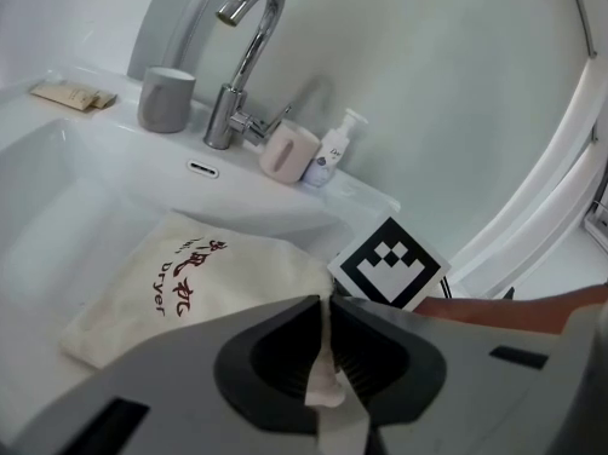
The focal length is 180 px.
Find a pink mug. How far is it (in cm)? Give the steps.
Pixel: (291, 154)
Endpoints: (268, 141), (308, 165)
Size in pixels = sqrt((308 - 268)^2 + (165 - 141)^2) = 47 px
Actual size: about 7.8 cm
Depth = focal length * actual size / size in pixels = 180 * 7.8 / 47 = 29.9 cm
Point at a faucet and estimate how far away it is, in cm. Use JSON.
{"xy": [224, 117], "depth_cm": 26.1}
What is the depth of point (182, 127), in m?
0.26
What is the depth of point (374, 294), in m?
0.11
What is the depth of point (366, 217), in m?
0.47
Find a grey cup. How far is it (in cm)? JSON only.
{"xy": [165, 99], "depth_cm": 19.5}
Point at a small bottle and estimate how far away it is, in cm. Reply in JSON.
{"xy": [338, 144], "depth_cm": 33.0}
